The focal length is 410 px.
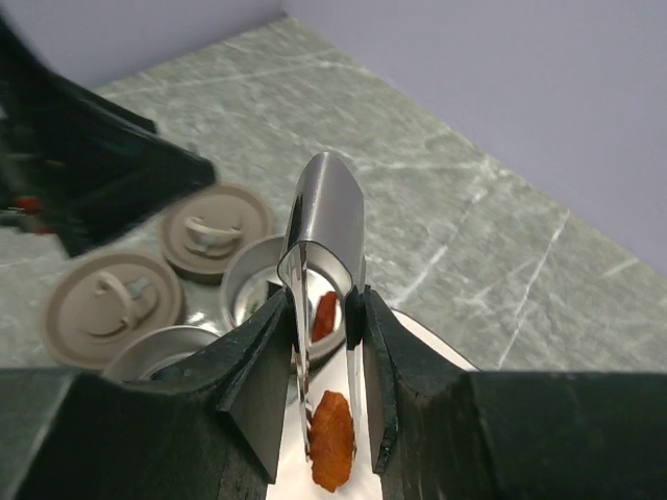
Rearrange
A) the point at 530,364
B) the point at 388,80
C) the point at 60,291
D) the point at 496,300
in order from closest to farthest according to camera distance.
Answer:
the point at 60,291
the point at 530,364
the point at 496,300
the point at 388,80

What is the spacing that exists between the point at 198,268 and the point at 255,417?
32.7 cm

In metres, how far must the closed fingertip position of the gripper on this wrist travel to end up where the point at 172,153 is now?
0.12

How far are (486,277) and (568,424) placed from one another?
0.43 m

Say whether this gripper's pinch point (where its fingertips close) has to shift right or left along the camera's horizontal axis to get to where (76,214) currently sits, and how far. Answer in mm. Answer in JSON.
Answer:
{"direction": "left", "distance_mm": 110}

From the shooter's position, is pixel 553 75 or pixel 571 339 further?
pixel 553 75

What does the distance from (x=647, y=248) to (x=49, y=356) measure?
62.0 centimetres

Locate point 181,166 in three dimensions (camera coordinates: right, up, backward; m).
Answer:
(-0.082, 0.042, -0.211)

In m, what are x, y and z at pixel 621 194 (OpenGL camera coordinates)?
(0.318, 0.061, -0.460)

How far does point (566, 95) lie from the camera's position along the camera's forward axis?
0.45 m

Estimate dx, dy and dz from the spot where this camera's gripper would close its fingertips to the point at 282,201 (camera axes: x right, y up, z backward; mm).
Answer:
(-60, 71, -314)

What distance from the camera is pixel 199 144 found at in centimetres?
49.7

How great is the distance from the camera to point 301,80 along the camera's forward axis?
58.7 cm

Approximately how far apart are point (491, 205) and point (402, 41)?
26.2 centimetres

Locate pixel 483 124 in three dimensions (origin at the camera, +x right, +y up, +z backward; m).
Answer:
(0.187, 0.163, -0.538)

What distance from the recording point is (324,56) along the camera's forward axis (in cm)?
62.6

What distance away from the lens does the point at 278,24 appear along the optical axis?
662 mm

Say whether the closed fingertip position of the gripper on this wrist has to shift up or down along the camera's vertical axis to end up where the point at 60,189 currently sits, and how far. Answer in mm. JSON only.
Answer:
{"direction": "up", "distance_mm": 43}

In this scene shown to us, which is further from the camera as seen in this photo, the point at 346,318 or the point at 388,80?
the point at 388,80

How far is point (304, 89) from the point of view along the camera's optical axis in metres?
0.58

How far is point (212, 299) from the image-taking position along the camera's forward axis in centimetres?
38.9

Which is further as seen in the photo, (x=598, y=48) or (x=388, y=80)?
(x=388, y=80)

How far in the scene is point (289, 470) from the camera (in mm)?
299

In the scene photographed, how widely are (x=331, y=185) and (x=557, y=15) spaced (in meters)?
0.42

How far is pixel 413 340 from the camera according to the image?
0.314ft

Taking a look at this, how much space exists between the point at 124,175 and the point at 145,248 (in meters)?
0.24

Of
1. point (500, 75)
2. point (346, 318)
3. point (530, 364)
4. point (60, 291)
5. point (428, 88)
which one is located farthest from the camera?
point (428, 88)
